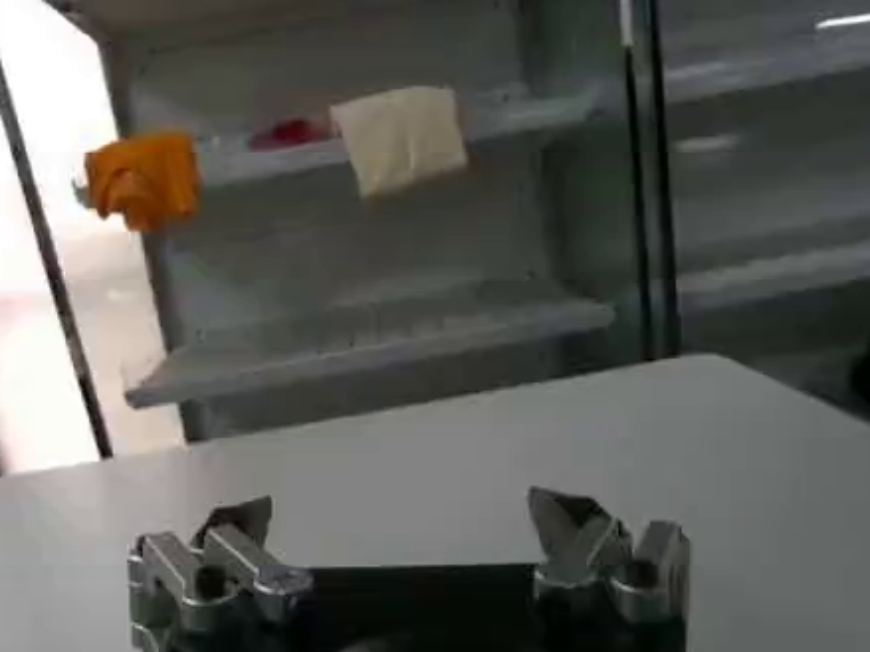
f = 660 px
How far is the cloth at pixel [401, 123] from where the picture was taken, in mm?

1109 millimetres

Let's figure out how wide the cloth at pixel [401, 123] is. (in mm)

188 millimetres

